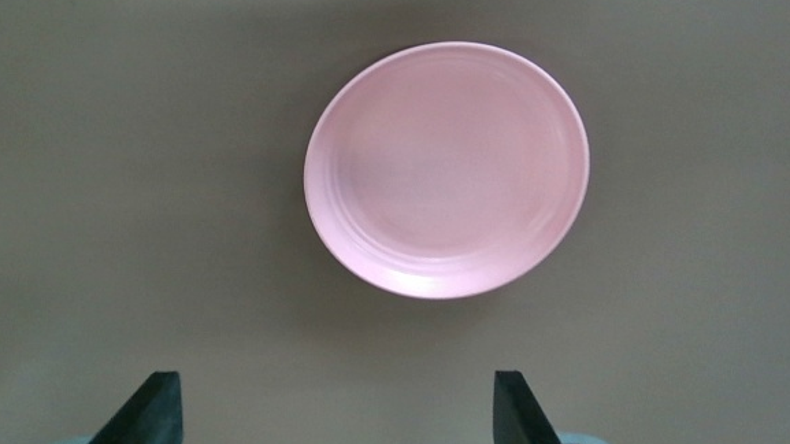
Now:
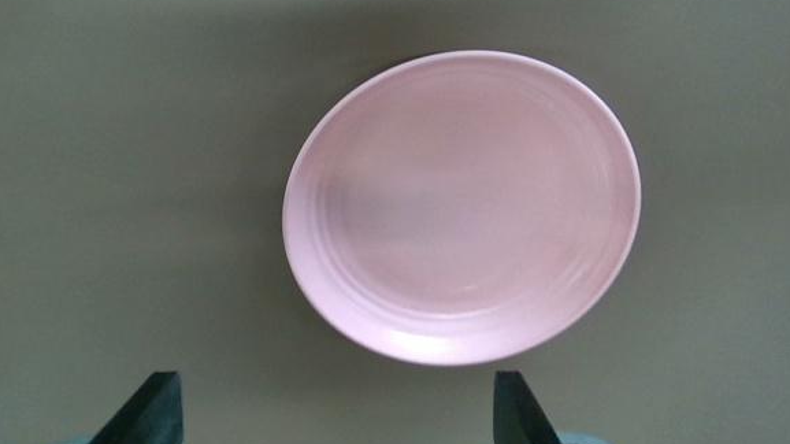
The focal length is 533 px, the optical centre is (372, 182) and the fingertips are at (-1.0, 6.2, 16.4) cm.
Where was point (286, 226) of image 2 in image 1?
[307, 185]
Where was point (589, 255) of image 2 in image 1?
[550, 209]
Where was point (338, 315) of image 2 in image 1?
[349, 258]
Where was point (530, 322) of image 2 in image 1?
[504, 264]
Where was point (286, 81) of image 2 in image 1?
[307, 66]
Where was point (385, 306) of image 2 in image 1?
[386, 251]
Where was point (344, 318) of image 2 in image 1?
[354, 260]
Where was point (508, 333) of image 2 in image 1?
[486, 273]
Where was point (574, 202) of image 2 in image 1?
[538, 166]
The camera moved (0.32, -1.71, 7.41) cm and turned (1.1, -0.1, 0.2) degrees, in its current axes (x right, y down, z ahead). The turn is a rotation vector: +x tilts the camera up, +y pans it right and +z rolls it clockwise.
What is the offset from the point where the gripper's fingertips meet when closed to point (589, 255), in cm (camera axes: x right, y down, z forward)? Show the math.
Same point in image 1: (550, 209)
Lens distortion: small
Without the rotation = (550, 209) rotated by (-1.1, 0.1, -0.2) degrees = (551, 219)
Shift in x = 551 − 589 = -38 px
Pixels from centre = 551 − 372 = 179 px
Depth = (focal length × move right − pixels from centre × move ahead) ÷ shift = (533 × 0.32 − 179 × 7.41) ÷ (-38) = (170.56 − 1326.39) ÷ (-38) = -1155.83 ÷ (-38) = 30.4 cm
Right of the camera = (x − centre x) × depth ÷ focal length = (589 − 372) × 30.4 ÷ 533 = 12.4 cm
Down from the camera = (y − centre y) × depth ÷ focal length = (255 − 182) × 30.4 ÷ 533 = 4.2 cm
Offset = (right, down, depth) − fingertips = (12.4, 4.2, 30.4) − (-1.0, 6.2, 16.4) = (13.4, -2.0, 14.0) cm
Is that point where the fingertips would close? no
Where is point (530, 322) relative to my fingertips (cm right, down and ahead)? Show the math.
Same point in image 1: (504, 264)
Lens distortion: small
Without the rotation = (504, 264) rotated by (-1.1, 0.1, -0.2) degrees = (506, 274)
Shift in y = 274 − 322 = -48 px
Pixels from centre = 274 − 182 = 92 px
Depth = (focal length × move down − pixels from centre × move ahead) ÷ shift = (533 × (-1.71) − 92 × 7.41) ÷ (-48) = (-911.43 − 681.72) ÷ (-48) = -1593.15 ÷ (-48) = 33.2 cm
Right of the camera = (x − centre x) × depth ÷ focal length = (530 − 372) × 33.2 ÷ 533 = 9.8 cm
Down from the camera = (y − centre y) × depth ÷ focal length = (322 − 182) × 33.2 ÷ 533 = 8.7 cm
Offset = (right, down, depth) − fingertips = (9.8, 8.7, 33.2) − (-1.0, 6.2, 16.4) = (10.8, 2.5, 16.8) cm
Is that point where the fingertips would close? no
